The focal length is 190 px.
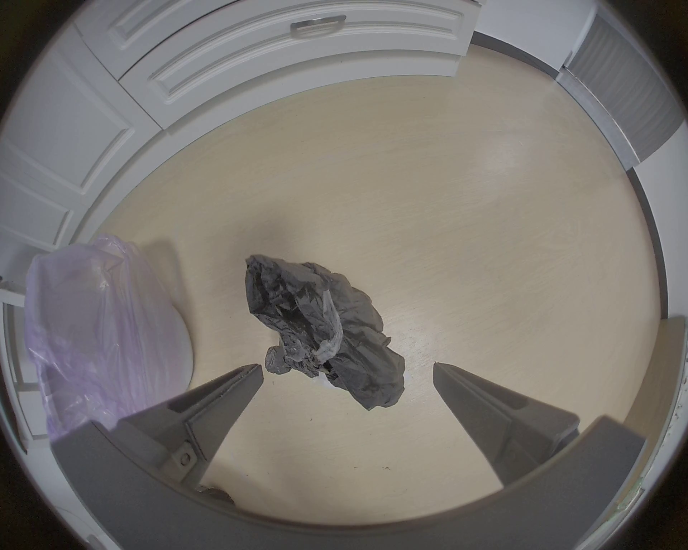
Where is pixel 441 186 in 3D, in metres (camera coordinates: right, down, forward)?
(0.159, -0.146, 0.264)

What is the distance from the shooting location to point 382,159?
278mm

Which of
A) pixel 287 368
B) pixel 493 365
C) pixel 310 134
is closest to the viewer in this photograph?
pixel 287 368

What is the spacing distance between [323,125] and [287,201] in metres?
0.187

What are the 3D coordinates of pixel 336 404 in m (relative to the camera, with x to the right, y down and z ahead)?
(-0.010, 0.172, 0.218)

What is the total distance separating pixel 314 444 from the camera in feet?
0.680

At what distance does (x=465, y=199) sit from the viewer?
0.258 meters

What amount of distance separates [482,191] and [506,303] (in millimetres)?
192

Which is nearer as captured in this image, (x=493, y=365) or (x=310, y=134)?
(x=493, y=365)

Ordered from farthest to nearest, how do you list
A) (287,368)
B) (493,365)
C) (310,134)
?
(310,134)
(493,365)
(287,368)

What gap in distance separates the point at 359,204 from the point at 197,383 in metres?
0.390

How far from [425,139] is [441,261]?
0.788 feet

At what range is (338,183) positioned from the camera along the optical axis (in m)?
0.273

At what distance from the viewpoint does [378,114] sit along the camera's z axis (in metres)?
0.301

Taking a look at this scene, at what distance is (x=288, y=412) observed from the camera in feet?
0.717

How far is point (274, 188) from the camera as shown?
280 mm

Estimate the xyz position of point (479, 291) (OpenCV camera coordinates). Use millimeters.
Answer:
(197, 23, 231)

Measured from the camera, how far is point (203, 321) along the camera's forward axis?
24.9cm

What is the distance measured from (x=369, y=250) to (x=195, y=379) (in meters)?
0.353

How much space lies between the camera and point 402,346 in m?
0.226

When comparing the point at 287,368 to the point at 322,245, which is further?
the point at 322,245

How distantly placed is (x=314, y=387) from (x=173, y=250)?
35.4 centimetres
